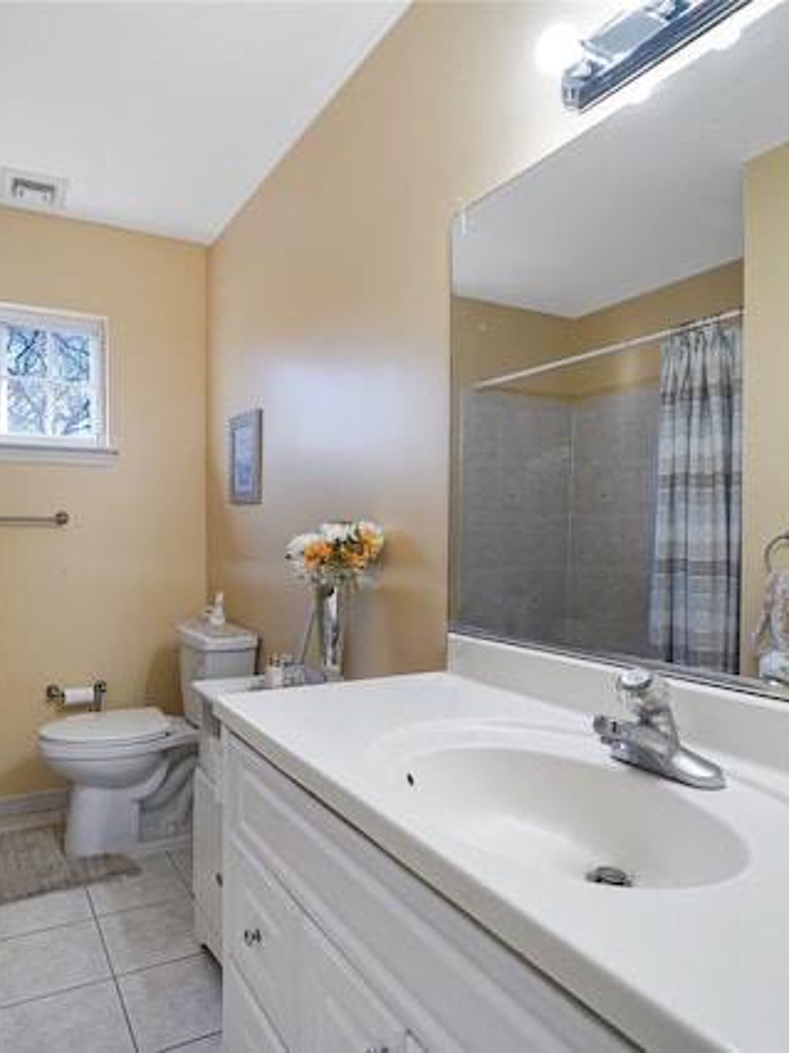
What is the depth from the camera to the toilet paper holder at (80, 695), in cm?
272.1
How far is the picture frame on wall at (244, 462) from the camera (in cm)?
258.8
